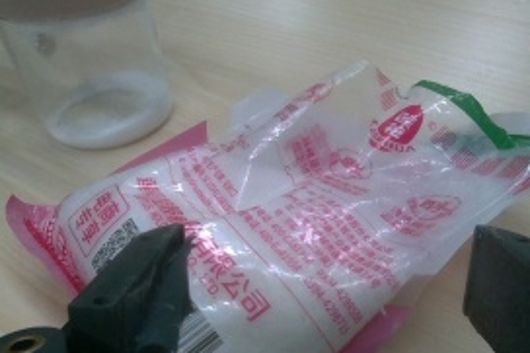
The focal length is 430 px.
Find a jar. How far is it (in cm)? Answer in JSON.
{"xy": [76, 30], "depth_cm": 19.9}
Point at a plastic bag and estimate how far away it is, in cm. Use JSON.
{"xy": [330, 201], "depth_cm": 15.9}
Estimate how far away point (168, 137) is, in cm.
25.8
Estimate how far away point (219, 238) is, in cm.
14.0
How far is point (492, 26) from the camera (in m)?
0.36
